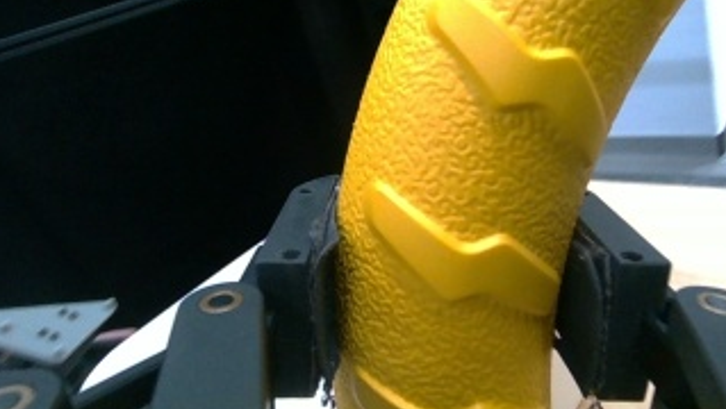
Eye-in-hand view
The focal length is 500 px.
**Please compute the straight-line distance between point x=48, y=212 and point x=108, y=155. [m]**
0.184 meters

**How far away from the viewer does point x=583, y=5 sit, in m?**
0.059 meters

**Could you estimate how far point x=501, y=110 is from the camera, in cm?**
6.3 centimeters

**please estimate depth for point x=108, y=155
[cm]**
126.4 centimeters

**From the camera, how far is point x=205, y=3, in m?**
1.335 meters

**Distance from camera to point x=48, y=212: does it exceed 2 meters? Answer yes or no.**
no

